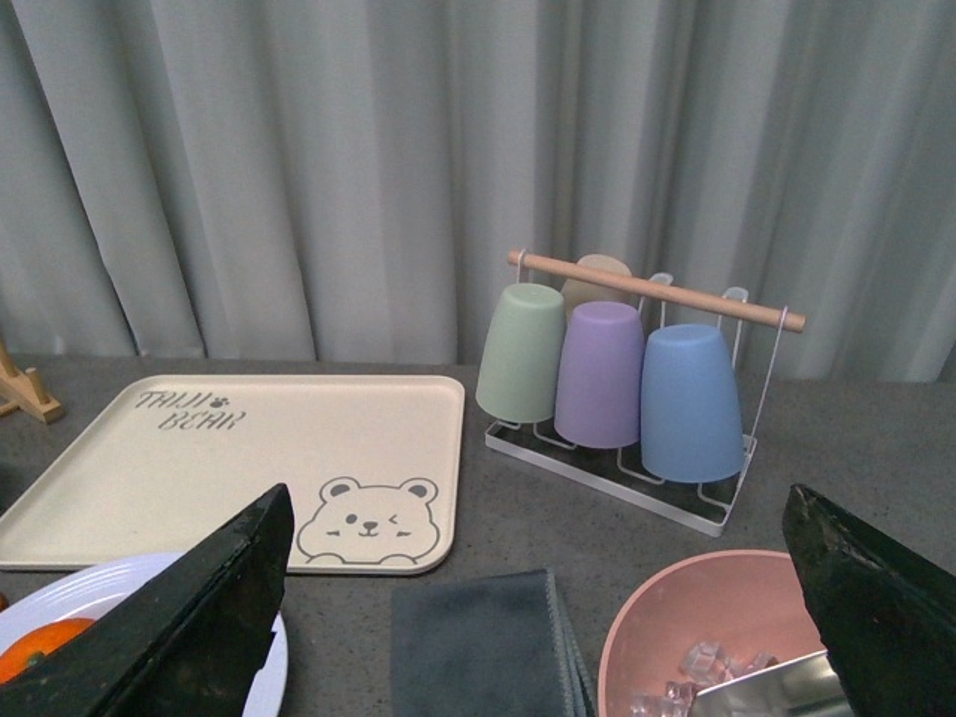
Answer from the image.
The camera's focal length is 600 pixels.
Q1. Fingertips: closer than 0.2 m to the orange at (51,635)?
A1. No

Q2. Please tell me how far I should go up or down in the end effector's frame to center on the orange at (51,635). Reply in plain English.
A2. The gripper's vertical error to the orange at (51,635), expressed in its own frame, is 0.246 m down.

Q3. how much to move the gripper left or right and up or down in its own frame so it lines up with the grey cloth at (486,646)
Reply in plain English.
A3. Aligning the claw with the grey cloth at (486,646) in gripper coordinates takes 0.004 m left and 0.278 m down.

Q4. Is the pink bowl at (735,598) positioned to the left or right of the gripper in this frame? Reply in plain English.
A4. Relative to my fingers, the pink bowl at (735,598) is on my right.

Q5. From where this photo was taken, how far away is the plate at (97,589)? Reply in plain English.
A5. The distance between the lens and the plate at (97,589) is 0.419 m.

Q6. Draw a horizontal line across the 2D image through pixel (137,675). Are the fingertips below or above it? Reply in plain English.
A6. In the 2D image, the fingertips are above pixel (137,675).

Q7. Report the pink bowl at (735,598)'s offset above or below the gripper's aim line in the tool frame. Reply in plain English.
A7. The up/down move of the end effector in its own frame that lines it up with the pink bowl at (735,598) is 0.219 m down.

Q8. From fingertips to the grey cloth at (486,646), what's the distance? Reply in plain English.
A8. Distance from the claw tips to the grey cloth at (486,646) is estimated at 0.323 m.

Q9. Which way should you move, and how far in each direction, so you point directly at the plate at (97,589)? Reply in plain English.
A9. Lining the jaws up with the plate at (97,589) requires a translation of 0.280 m left and 0.278 m down.

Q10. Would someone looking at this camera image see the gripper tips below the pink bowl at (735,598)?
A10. No.

